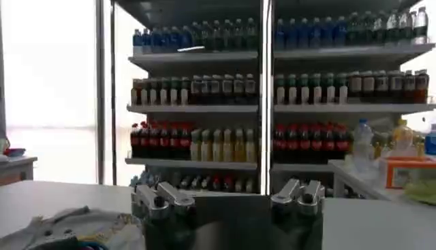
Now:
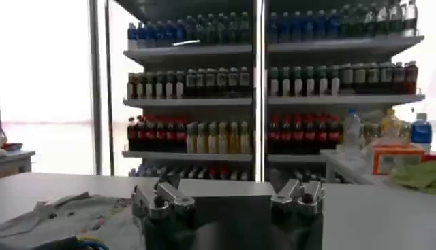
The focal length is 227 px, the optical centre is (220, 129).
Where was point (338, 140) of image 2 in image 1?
[347, 150]
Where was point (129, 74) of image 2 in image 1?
[134, 80]
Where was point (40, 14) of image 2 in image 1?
[47, 20]
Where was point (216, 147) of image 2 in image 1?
[220, 155]
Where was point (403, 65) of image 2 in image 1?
[413, 73]
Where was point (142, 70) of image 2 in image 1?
[146, 76]
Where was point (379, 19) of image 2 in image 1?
[388, 26]
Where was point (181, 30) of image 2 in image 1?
[187, 37]
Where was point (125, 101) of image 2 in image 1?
[128, 107]
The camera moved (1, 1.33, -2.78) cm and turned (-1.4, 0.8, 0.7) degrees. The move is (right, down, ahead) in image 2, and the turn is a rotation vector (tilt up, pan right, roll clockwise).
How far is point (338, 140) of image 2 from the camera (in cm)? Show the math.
Same point in image 1: (347, 150)
Lens distortion: small
Without the rotation = (347, 150) rotated by (1.4, -0.8, -0.7) degrees = (343, 143)
Parallax in x = 343 - 338 = 5 px, too small to triangulate
Depth ~ 136.9 cm
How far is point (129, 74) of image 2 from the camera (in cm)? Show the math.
Same point in image 1: (134, 80)
Lens distortion: small
Without the rotation = (134, 80) rotated by (1.4, -0.8, -0.7) degrees = (129, 75)
Parallax in y = 75 - 74 = 1 px, too small to triangulate
Depth ~ 158.8 cm
